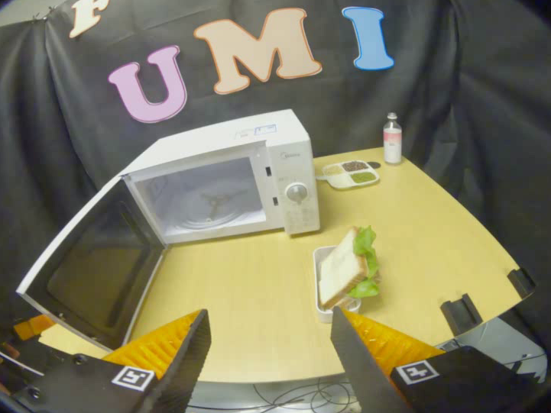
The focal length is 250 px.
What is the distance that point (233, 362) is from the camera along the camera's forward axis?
312 mm

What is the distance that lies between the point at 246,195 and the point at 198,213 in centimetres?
14.5

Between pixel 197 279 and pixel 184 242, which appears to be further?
pixel 184 242

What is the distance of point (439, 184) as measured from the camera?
0.878 m

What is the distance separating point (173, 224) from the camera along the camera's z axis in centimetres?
61.0

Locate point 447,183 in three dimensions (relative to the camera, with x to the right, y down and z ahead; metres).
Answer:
(0.749, -0.119, 0.865)

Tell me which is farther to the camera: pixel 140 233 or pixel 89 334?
pixel 140 233

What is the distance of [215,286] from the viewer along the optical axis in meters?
0.463

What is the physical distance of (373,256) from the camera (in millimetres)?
328

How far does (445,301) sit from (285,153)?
0.410 m

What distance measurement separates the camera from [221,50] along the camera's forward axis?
0.599 metres

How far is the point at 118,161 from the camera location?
0.806m

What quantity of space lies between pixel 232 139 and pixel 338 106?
1.456 feet

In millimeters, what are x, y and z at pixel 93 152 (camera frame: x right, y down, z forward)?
(-734, -259, 764)

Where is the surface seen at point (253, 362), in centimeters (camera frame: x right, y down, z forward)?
(-3.2, 27.7, 30.9)

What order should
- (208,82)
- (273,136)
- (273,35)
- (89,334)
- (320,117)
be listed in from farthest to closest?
(320,117)
(208,82)
(273,35)
(273,136)
(89,334)

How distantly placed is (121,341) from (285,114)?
27.73 inches

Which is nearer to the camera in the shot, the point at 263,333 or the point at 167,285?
the point at 263,333

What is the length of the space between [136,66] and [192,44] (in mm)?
216

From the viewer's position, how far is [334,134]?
794mm

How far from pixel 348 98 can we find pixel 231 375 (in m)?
0.883

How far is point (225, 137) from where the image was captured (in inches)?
20.19

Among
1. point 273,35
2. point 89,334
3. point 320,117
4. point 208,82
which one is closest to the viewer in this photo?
point 89,334
